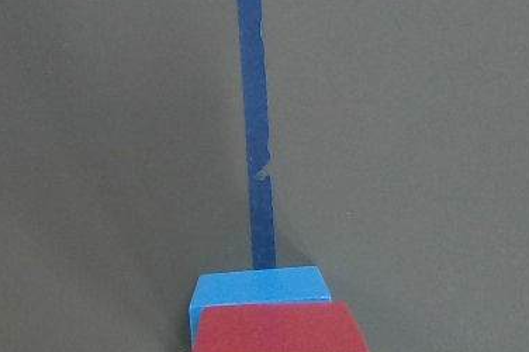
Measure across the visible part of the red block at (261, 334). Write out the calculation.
True size ~ 4.9 cm
Opposite edges: (197, 336), (360, 333)
Size in the image = sqrt((360 - 197)**2 + (336 - 333)**2) = 163 px
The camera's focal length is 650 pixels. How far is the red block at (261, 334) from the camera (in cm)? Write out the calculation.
Depth = focal length * true size / size in the image = 650 * 4.9 / 163 = 19.5 cm
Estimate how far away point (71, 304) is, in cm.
27.9
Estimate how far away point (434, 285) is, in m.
0.28
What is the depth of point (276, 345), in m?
0.19
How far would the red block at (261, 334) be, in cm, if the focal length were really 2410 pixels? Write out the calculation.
Depth = focal length * true size / size in the image = 2410 * 4.9 / 163 = 72.4 cm
